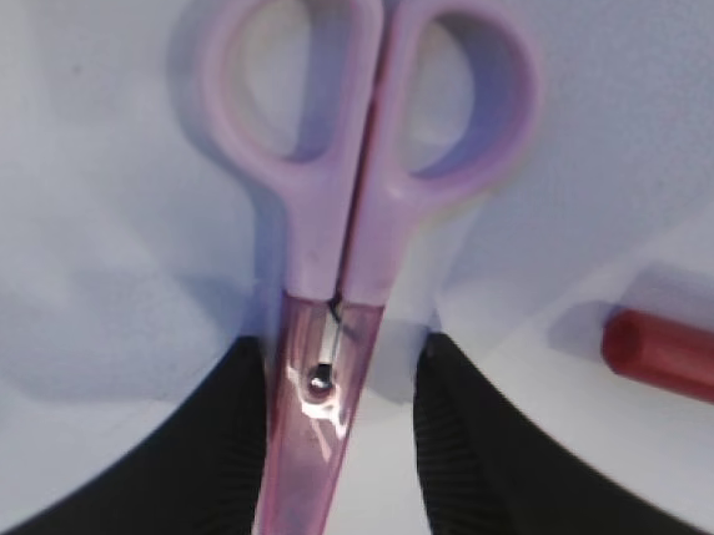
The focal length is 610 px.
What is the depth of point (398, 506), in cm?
14.0
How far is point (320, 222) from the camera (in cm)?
10.2
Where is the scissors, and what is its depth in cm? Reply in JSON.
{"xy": [355, 205], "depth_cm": 10.2}
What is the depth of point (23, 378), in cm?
11.8
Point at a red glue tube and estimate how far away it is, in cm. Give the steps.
Position in the image: (648, 348)
Endpoints: (666, 388), (684, 324)
Apparent size = √((684 - 666)² + (388 - 324)²) = 66 px
Actual size ≈ 1.2 cm
Depth = focal length × actual size / apparent size = 610 × 1.2 / 66 = 11.1 cm
